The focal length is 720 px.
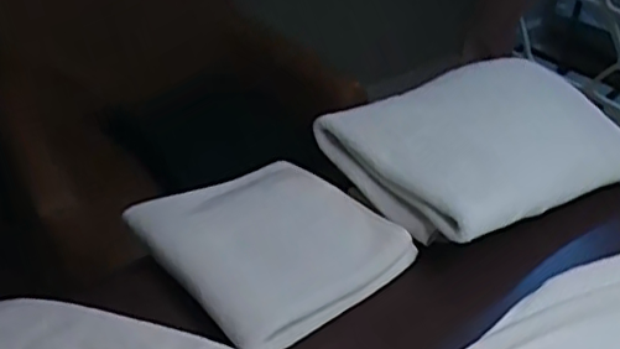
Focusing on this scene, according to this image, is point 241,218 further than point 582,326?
Yes

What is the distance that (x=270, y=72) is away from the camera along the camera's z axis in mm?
1384

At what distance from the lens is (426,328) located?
0.862 meters

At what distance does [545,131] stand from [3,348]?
0.707m

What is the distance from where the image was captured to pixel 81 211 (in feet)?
4.758

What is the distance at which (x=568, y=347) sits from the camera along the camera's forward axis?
741 mm

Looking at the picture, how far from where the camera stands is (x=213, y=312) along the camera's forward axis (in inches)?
29.94

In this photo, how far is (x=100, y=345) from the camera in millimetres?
719

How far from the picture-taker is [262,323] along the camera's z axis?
2.423ft

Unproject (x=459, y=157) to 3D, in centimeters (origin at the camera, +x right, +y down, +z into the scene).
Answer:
(19.2, -2.1, 92.6)

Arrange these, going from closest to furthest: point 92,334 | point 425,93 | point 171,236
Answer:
1. point 92,334
2. point 171,236
3. point 425,93

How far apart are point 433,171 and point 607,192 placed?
0.786 feet

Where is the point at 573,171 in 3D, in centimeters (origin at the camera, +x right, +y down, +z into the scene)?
(32.7, -0.4, 90.1)

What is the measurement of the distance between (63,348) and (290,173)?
0.381 metres

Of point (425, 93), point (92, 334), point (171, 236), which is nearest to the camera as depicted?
point (92, 334)

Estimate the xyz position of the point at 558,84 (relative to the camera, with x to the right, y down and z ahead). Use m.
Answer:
(0.353, -0.128, 1.032)

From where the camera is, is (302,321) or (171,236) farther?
(171,236)

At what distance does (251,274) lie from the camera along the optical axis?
2.602 ft

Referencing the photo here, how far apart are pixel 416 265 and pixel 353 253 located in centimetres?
9.5

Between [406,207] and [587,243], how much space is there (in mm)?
238

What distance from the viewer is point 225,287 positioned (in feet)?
2.537

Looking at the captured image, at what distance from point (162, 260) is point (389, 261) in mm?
263

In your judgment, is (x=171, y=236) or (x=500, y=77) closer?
(x=171, y=236)
